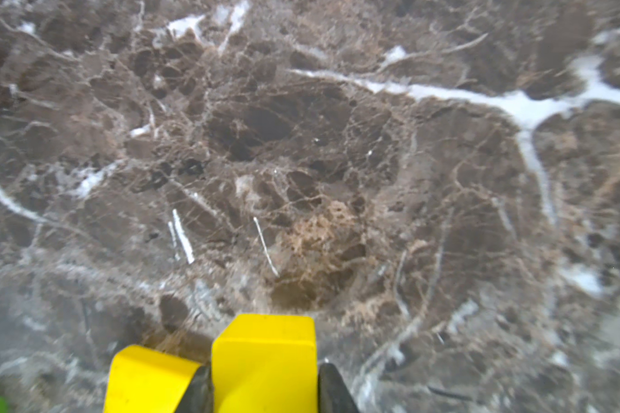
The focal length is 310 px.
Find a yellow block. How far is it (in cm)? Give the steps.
Pixel: (265, 411)
Opposite edges: (214, 389), (316, 387)
Size in pixels = √((316 − 214)² + (389 − 387)²) = 102 px
True size ≈ 2.8 cm
Distance = focal length × true size / size in pixels = 310 × 2.8 / 102 = 8.5 cm
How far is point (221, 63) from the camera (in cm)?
15.3
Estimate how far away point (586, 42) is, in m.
0.125
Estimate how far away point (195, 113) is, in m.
0.154
